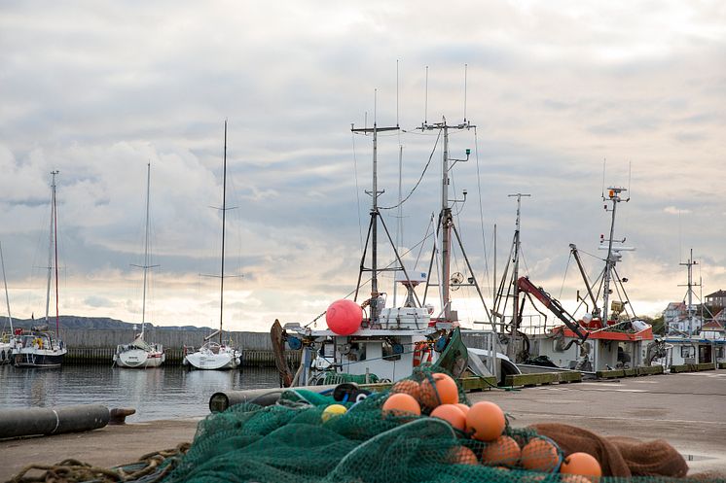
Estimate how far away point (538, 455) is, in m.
5.99
